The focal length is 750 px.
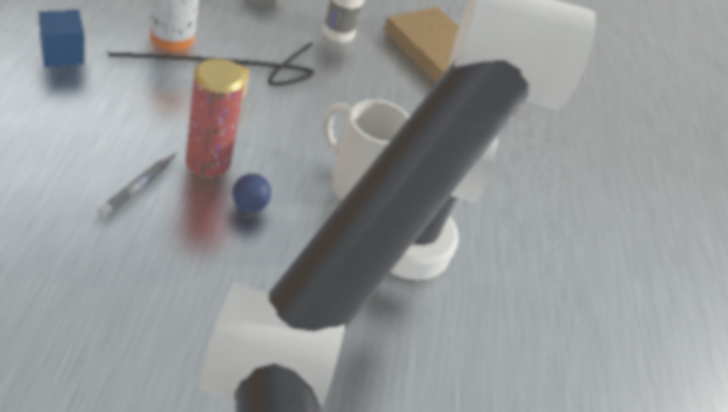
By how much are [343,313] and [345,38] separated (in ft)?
2.118

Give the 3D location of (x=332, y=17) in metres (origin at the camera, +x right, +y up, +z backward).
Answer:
(-0.044, 0.265, -1.034)

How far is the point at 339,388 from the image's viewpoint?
0.699m

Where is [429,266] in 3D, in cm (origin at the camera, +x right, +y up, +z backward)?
(6.6, -6.0, -78.5)

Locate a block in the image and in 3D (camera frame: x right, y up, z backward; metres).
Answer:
(60, 38), at (-0.366, 0.201, -0.858)

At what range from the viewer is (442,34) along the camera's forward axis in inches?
42.67

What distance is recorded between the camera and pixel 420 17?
110.1 centimetres

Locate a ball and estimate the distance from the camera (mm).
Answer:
[251, 193], 777 mm

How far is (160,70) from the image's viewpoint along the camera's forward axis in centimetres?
92.7

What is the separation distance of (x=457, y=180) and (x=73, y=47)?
1.924 feet

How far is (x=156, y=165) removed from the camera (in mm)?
803

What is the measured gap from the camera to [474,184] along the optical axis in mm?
703

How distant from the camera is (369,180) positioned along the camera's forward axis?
0.495 meters

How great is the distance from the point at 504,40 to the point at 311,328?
0.730ft

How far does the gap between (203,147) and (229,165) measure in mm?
51

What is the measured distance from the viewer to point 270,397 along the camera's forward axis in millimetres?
456
